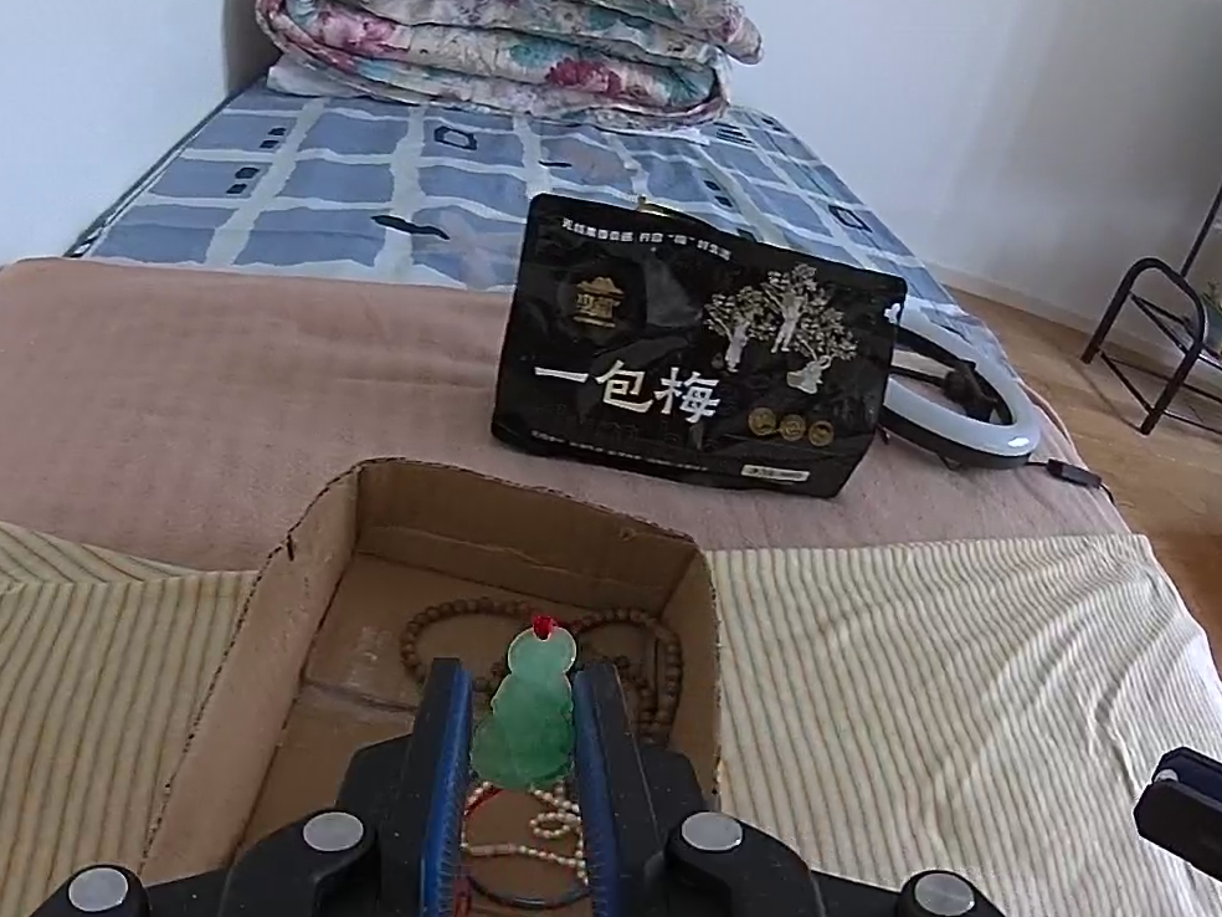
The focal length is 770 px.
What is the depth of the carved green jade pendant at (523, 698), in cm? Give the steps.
True span ≈ 2.7 cm
Opposite edges: (520, 790), (526, 627)
Span in the image = √((526 - 520)² + (790 - 627)²) = 163 px
Distance from the camera = focal length × true span / span in the image = 770 × 2.7 / 163 = 12.8 cm
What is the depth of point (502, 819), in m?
0.28
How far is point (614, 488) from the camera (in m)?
0.45
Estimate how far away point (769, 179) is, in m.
1.07
